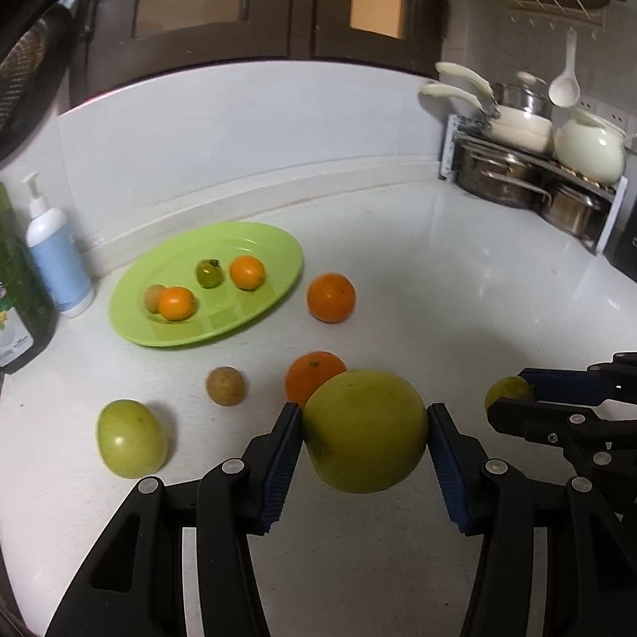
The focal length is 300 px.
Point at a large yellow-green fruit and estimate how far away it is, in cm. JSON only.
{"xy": [366, 421], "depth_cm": 9.6}
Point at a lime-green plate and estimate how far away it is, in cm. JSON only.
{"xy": [224, 308], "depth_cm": 25.4}
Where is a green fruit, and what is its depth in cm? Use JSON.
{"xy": [132, 441], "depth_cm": 12.3}
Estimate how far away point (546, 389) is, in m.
0.144
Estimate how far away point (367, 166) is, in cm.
50.7
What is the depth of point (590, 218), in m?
0.449
